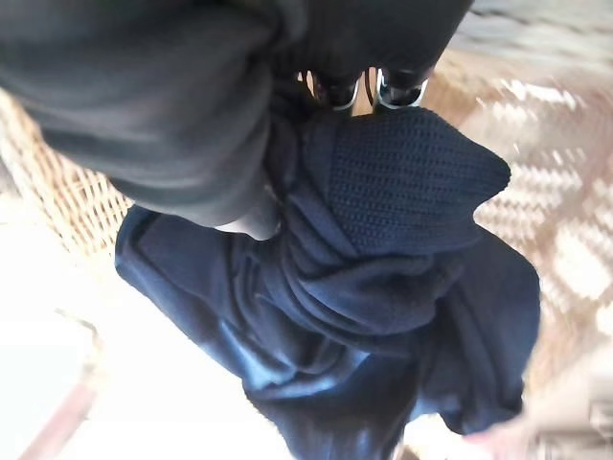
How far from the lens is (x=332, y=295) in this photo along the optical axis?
83mm

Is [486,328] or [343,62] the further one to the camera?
[486,328]

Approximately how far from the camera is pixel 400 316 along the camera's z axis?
0.277 feet

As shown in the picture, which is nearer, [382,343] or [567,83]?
[382,343]

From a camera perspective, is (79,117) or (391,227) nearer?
(79,117)

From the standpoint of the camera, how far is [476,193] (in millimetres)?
85

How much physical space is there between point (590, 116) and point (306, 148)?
251 millimetres

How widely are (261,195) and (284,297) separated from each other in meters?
0.033

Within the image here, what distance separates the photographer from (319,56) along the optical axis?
8.0 cm

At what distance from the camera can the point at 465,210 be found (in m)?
0.088

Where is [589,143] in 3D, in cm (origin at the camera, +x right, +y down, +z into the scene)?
(22.1, -7.5, 22.2)

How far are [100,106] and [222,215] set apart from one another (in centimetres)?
3.4

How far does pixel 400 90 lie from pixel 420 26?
2.1 centimetres

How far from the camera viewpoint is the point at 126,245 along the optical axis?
0.378 ft

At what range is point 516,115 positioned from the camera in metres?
0.224

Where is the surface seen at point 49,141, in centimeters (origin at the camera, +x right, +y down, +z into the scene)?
(-5.0, -2.1, 6.2)

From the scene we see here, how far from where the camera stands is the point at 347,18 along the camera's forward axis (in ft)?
0.227
